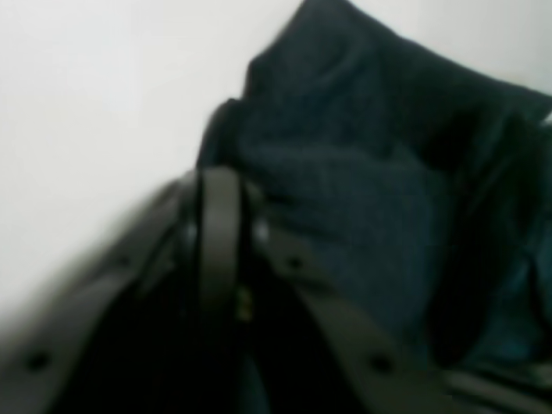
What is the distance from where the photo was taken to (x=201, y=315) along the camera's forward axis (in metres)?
0.099

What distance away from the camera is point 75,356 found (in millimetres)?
60

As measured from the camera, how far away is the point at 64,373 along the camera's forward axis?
0.185 ft

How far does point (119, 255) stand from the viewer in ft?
0.279

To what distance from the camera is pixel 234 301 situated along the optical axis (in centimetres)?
10.0

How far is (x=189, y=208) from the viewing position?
0.099m

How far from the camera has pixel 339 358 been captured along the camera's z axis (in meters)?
0.066

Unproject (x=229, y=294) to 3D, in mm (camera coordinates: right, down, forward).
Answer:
(-11, 21, 99)

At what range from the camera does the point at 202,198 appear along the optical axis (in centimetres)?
10.1

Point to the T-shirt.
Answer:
[389,203]
